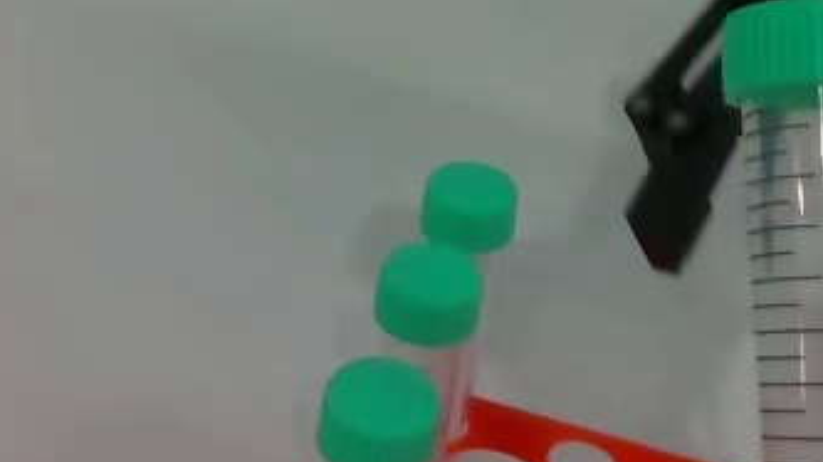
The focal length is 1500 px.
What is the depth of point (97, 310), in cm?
45.6
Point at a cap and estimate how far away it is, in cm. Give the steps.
Pixel: (381, 401)
Endpoints: (321, 408), (437, 432)
Apparent span = sqrt((437 - 321)^2 + (432 - 408)^2) = 118 px
True span ≈ 2.1 cm
Depth = focal length * true span / apparent span = 1500 * 2.1 / 118 = 26.7 cm
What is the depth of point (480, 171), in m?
0.336
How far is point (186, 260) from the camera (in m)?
0.485
